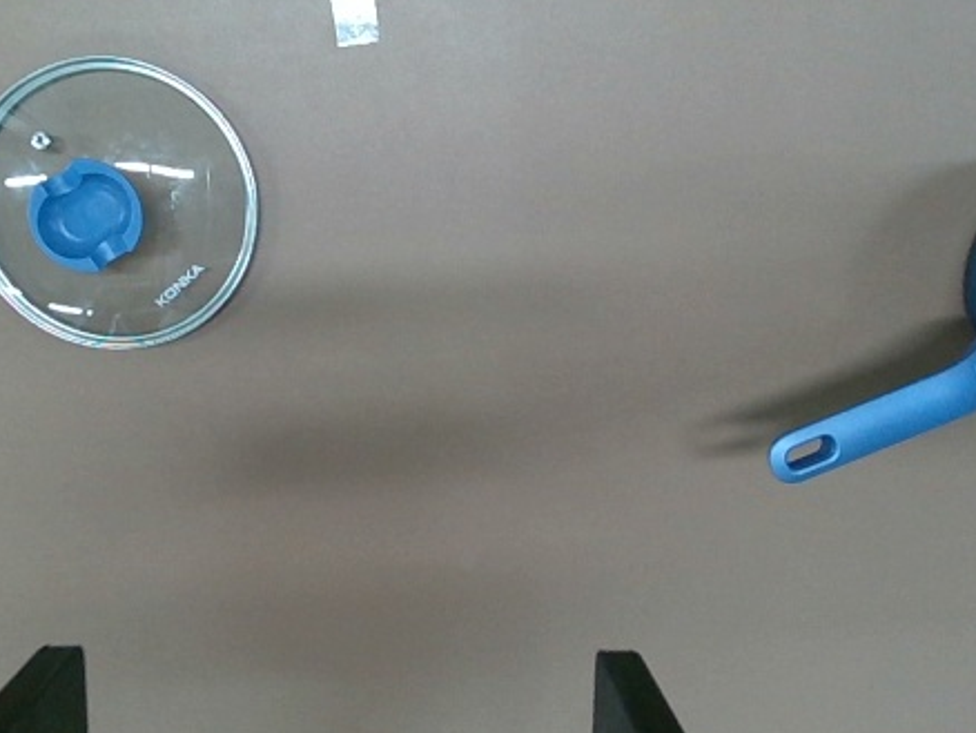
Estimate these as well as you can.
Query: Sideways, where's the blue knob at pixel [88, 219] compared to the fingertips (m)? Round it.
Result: Left: 0.16 m.
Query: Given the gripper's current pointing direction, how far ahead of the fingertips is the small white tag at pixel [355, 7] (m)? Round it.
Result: 0.35 m.
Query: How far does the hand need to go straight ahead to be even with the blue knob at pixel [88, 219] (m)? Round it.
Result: 0.31 m.
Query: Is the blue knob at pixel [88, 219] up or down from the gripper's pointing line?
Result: Up.
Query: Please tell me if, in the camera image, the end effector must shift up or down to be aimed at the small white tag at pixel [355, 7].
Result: Up.
